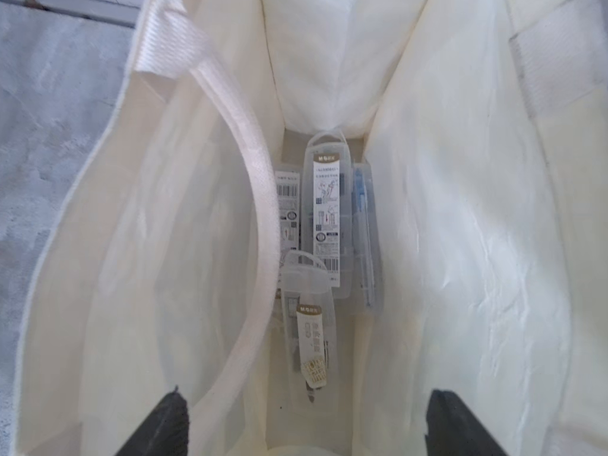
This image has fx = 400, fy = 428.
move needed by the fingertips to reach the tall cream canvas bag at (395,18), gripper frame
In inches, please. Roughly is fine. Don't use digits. two inches right / two inches up / seven inches forward
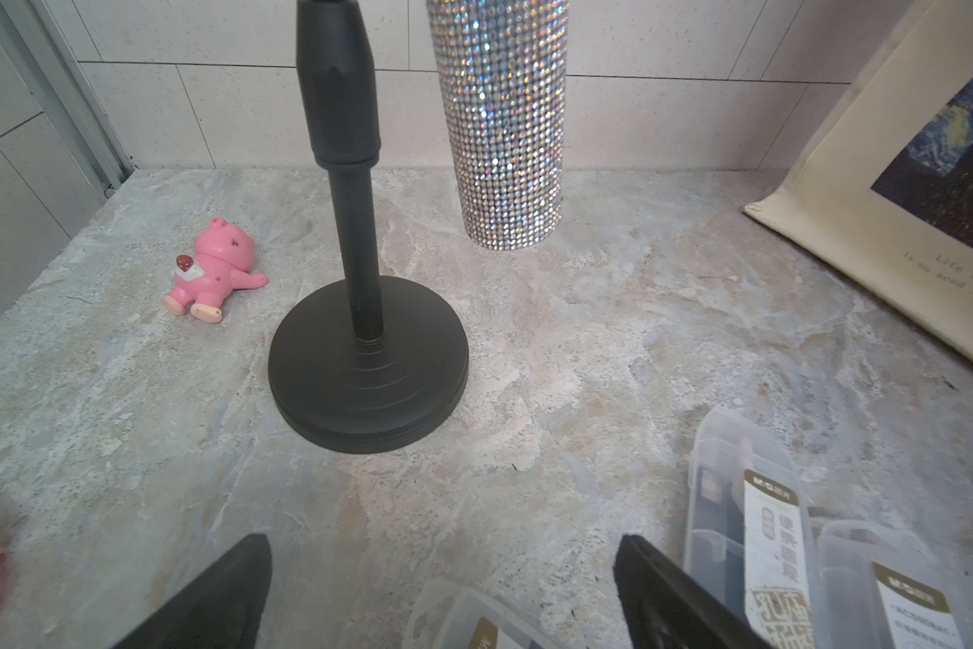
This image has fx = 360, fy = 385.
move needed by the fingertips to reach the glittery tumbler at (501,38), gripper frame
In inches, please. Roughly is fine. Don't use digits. one inch right / four inches up / two inches forward
